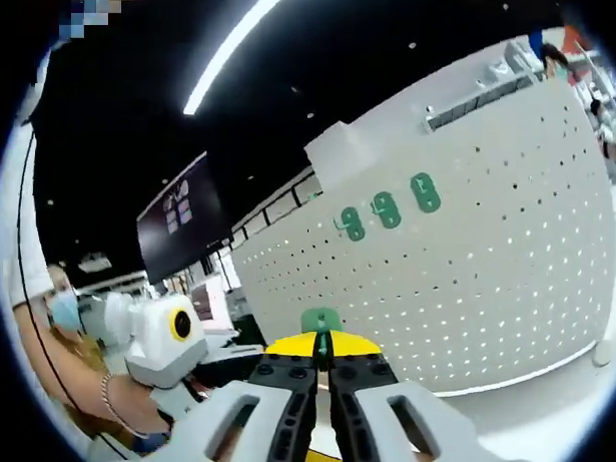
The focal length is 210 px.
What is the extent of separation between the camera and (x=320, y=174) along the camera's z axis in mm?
3026

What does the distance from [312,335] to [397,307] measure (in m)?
0.192

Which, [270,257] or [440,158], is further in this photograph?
[270,257]

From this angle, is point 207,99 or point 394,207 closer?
point 394,207

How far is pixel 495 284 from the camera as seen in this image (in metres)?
0.165

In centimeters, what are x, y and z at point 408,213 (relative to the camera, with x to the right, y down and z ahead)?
(11.5, -2.0, 22.5)

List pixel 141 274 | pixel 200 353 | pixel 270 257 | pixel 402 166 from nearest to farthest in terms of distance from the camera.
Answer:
pixel 200 353 < pixel 402 166 < pixel 270 257 < pixel 141 274

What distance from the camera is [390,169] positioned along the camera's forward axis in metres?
0.228

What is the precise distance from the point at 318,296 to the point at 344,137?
2.798 meters

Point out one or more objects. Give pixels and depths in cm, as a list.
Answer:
- dark wall screen [178,222]: 70.8 cm

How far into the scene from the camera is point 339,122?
2.752 meters

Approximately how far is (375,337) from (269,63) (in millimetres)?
2441

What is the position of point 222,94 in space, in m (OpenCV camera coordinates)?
(-0.972, -1.517, 1.872)

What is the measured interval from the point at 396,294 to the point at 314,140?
123.07 inches

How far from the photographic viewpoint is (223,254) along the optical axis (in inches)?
238.90

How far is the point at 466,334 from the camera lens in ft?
0.626

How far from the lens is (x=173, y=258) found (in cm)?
72.4

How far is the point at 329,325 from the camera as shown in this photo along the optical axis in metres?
0.120
